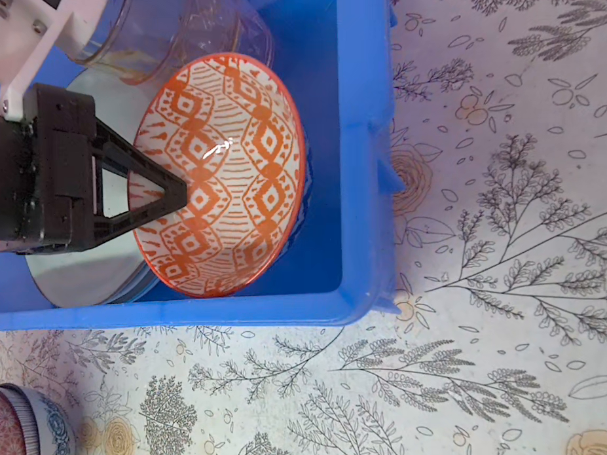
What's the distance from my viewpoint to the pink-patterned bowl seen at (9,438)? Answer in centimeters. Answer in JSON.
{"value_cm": 28.2}
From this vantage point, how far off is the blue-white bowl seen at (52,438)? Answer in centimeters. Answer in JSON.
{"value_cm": 31.2}
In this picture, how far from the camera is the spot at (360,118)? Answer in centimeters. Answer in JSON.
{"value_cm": 19.3}
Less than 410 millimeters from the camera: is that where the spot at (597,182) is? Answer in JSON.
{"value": true}
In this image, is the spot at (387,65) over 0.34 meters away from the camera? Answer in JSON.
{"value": false}
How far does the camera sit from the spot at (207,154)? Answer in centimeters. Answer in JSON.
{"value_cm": 27.4}
